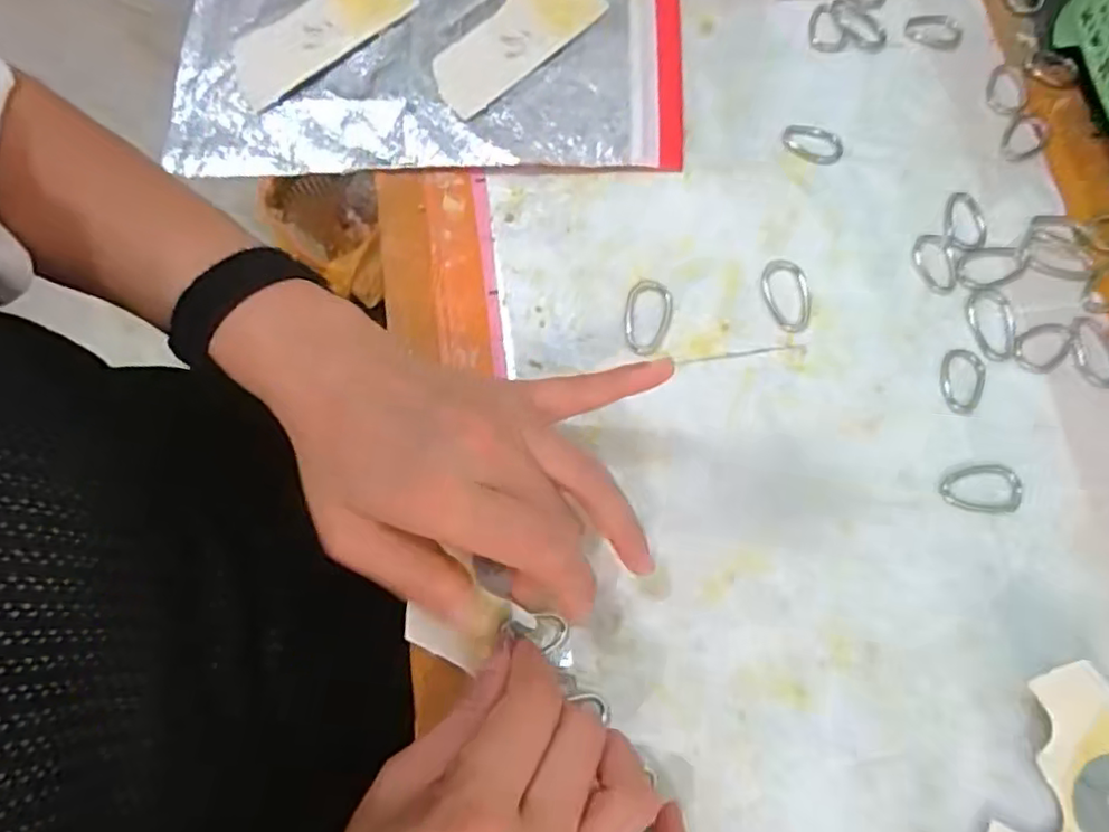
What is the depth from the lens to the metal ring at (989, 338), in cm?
31.5
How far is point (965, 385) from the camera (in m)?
0.304
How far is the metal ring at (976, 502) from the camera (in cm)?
29.2
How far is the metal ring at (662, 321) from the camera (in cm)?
30.9
